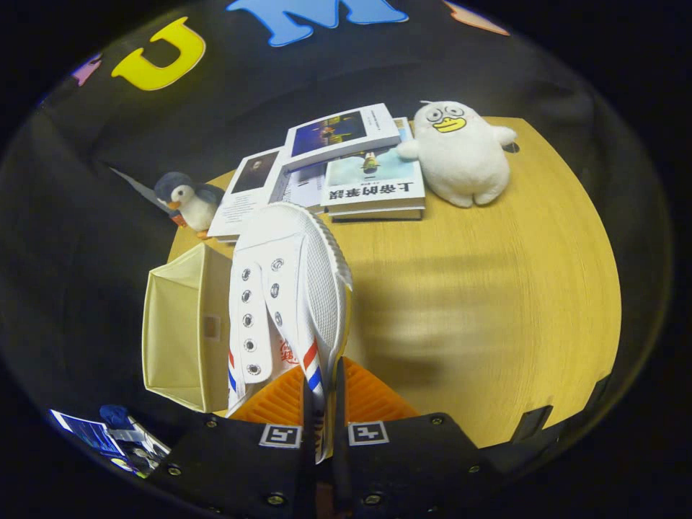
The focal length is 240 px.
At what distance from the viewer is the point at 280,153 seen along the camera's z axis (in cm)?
53.2

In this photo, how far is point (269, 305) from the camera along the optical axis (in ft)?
0.430

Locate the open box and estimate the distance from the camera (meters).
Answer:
(180,332), 0.385 meters

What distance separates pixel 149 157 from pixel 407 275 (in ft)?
3.557

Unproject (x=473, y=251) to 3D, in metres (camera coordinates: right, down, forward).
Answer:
(0.207, -0.016, 0.345)

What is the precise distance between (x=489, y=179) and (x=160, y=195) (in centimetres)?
67.2

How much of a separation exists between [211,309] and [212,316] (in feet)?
0.039

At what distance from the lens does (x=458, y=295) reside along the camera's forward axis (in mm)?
329

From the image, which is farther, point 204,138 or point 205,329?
point 204,138

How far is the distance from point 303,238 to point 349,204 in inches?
10.12

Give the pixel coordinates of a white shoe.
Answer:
[287,303]

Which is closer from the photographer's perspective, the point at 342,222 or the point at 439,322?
the point at 439,322

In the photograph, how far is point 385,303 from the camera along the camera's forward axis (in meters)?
0.363

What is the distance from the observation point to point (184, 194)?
0.452 m

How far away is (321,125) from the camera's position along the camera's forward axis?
46.9 cm

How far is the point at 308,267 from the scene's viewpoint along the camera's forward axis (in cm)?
13.2

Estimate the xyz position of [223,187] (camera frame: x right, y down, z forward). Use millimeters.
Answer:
(-425, -299, 725)

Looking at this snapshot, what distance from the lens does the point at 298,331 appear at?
119 mm
